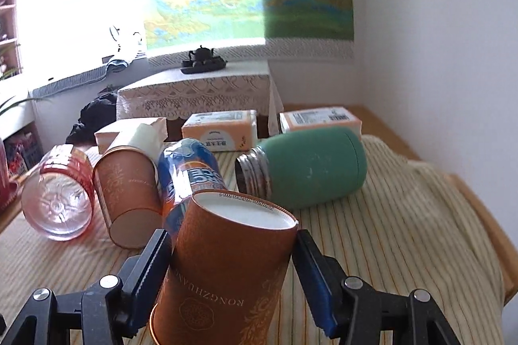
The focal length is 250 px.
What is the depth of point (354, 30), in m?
1.321
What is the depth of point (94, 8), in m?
1.693
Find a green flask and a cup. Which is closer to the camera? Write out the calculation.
Green flask: at (308, 167), depth: about 20.7 cm
Cup: at (210, 318), depth: about 9.1 cm
Compare the depths: 9.1 < 20.7
Closer: cup
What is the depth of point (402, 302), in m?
0.061
